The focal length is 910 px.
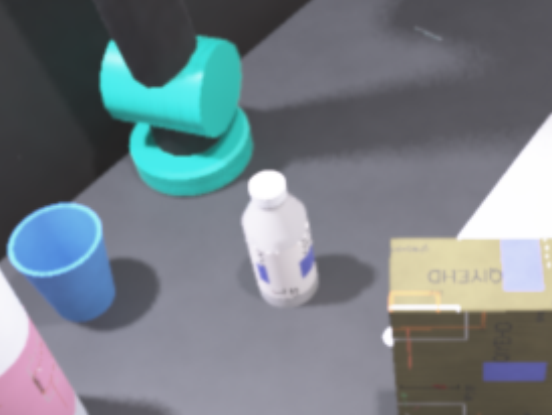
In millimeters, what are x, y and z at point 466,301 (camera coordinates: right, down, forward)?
(124, 61, 588)

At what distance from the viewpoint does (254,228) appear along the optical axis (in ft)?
2.620

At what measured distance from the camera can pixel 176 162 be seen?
0.970 m

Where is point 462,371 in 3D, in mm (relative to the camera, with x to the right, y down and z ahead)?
(133, 117, 641)

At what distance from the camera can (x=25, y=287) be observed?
934 millimetres

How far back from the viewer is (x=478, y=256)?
609 millimetres

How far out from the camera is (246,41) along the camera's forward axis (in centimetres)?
121.4

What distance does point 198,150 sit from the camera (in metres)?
0.969

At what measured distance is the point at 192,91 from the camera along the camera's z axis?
0.884 metres

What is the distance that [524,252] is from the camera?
60.6 centimetres

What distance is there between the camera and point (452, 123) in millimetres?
1000
